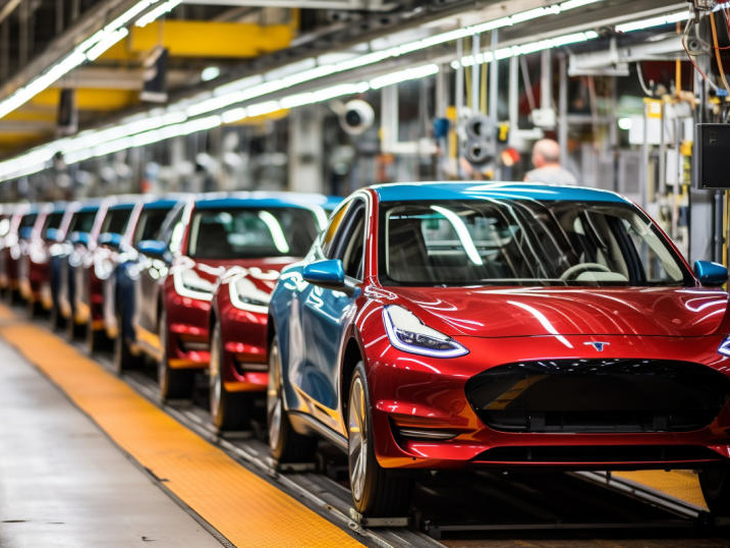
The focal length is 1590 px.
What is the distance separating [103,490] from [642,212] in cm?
333

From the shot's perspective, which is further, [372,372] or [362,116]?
[362,116]

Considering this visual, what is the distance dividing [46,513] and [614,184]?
385 inches

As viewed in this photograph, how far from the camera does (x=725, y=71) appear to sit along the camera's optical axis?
410 inches

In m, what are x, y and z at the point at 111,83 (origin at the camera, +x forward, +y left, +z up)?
(26.05, 4.16, 3.13)

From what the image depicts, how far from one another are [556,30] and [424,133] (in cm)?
1130

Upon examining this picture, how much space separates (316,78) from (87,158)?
71.3 feet

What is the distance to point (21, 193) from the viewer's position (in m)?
54.5

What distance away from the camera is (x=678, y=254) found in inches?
323

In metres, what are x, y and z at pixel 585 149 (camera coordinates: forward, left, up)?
(18.03, -2.49, 1.41)

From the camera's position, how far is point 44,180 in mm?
47689

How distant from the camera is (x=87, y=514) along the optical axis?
806 cm

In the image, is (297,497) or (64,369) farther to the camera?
(64,369)

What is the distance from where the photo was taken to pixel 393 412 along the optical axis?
702 centimetres

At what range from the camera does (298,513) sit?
26.8 ft

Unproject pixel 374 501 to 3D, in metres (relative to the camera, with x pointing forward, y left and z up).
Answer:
(7.43, -0.04, -1.06)

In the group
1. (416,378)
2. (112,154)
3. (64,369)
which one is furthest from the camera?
(112,154)

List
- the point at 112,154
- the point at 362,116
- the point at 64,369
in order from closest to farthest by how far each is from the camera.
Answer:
the point at 64,369
the point at 362,116
the point at 112,154

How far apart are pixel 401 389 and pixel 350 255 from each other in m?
1.75

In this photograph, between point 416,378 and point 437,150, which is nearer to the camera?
point 416,378

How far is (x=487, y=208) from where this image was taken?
27.6 feet

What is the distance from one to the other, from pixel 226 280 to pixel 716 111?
3.58 m

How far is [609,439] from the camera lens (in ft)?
22.9
